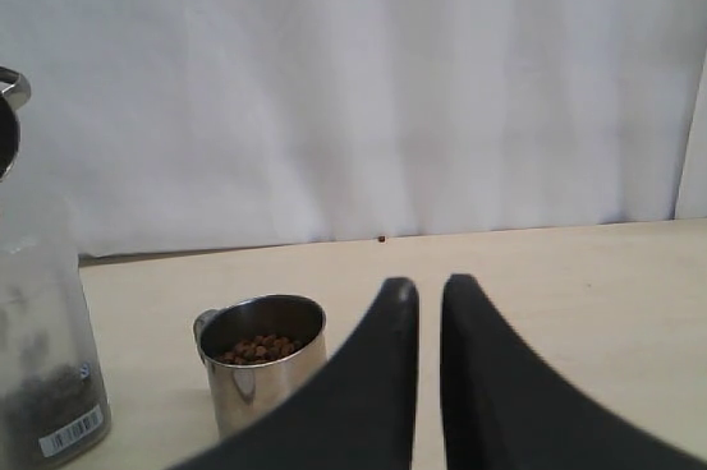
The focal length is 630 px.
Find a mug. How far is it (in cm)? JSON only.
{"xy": [246, 391], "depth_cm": 38.8}
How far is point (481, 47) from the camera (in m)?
0.665
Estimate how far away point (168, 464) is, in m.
0.416
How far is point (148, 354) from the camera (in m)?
0.534
